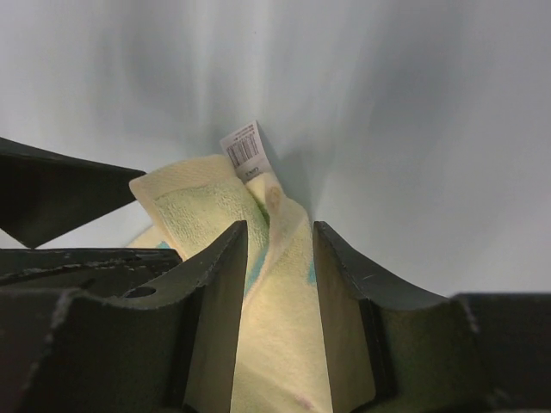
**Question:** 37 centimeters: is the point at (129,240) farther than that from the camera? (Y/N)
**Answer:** N

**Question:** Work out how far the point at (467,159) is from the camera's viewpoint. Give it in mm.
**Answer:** roughly 163 millimeters

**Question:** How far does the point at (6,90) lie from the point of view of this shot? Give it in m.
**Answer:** roughly 0.320 meters

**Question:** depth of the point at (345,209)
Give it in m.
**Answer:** roughly 0.198 meters

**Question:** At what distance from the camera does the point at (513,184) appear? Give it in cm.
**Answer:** roughly 15.7 centimeters

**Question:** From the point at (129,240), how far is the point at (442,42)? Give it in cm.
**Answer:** roughly 27.4 centimeters

